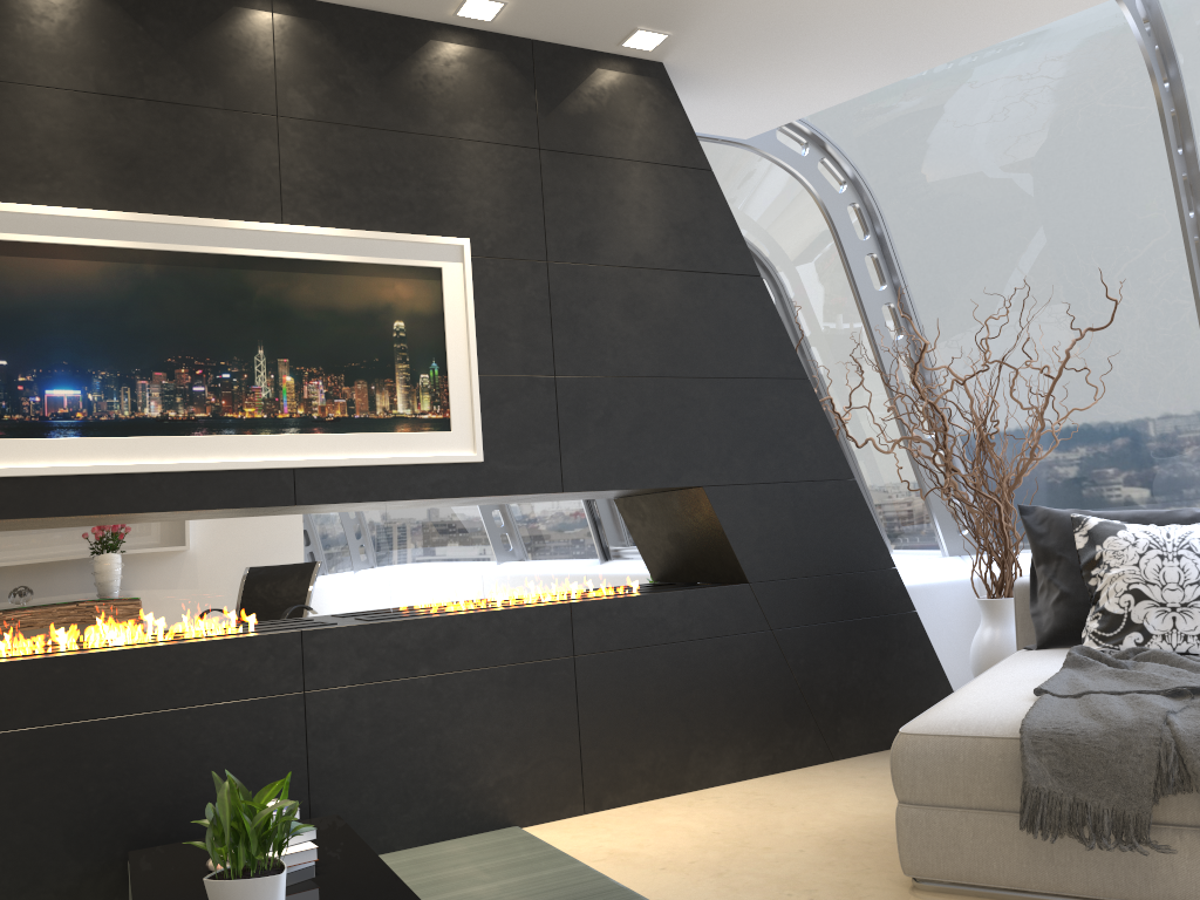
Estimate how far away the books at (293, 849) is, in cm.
270.2
